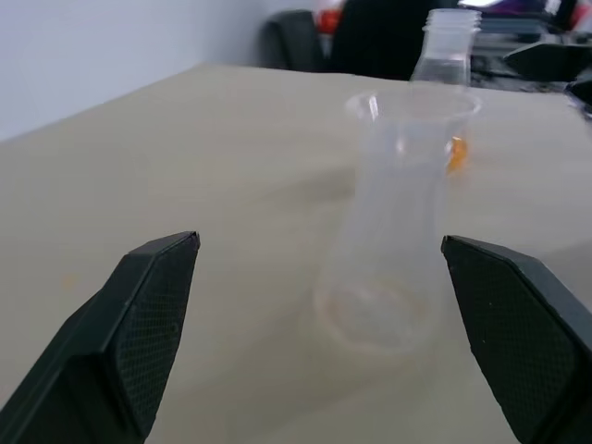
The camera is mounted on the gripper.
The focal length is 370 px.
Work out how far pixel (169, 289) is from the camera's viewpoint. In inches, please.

3.1

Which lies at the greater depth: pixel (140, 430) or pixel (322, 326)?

pixel (322, 326)

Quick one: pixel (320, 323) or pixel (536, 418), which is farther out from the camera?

pixel (320, 323)

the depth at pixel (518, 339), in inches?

2.7

